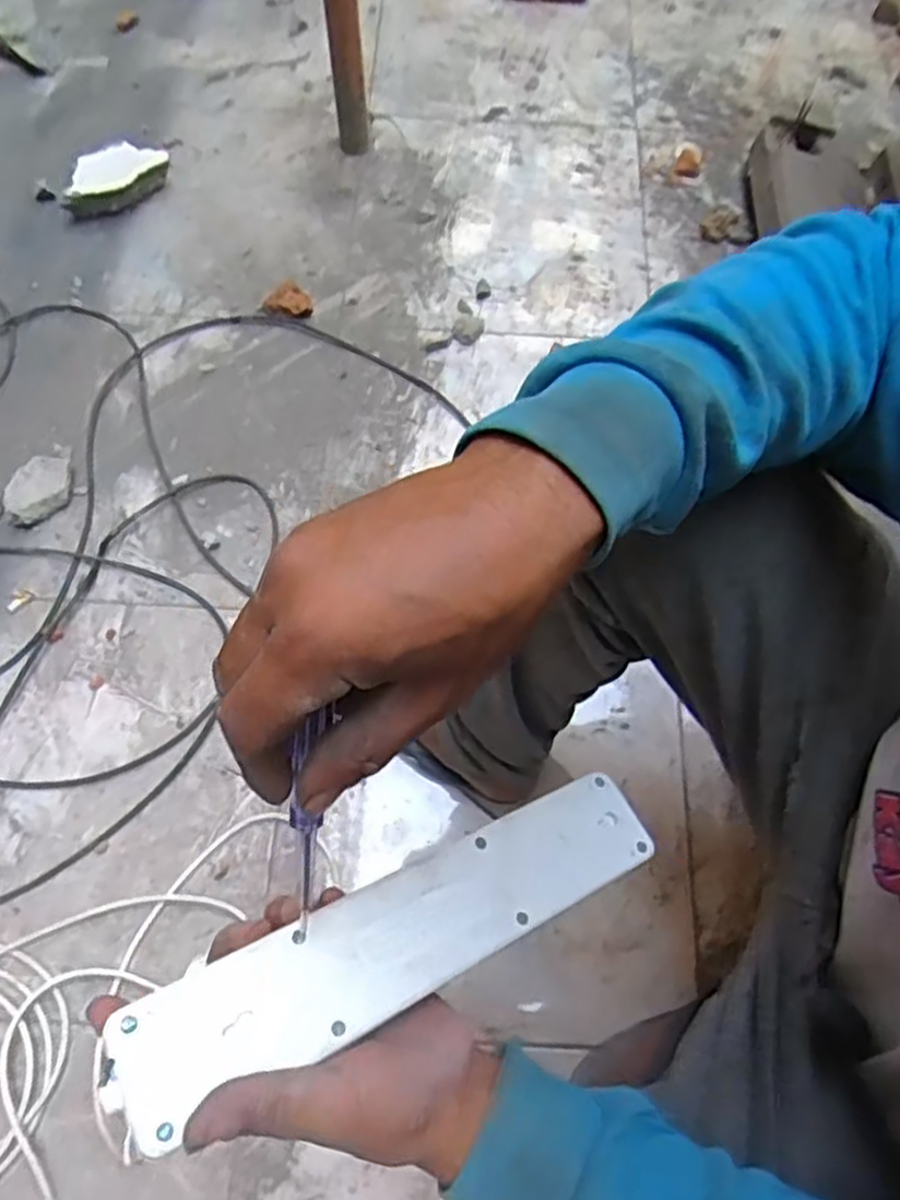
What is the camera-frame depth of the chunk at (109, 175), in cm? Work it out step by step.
Opposite edges: (61, 198), (169, 159)
Physical span parallel to the image plane: about 15.4 cm
Span in pixels = sqrt((169 - 61)^2 + (198 - 159)^2) = 115 px
Focal length: about 790 px
Distance = focal length * physical span / span in pixels = 790 * 15.4 / 115 = 105.8 cm
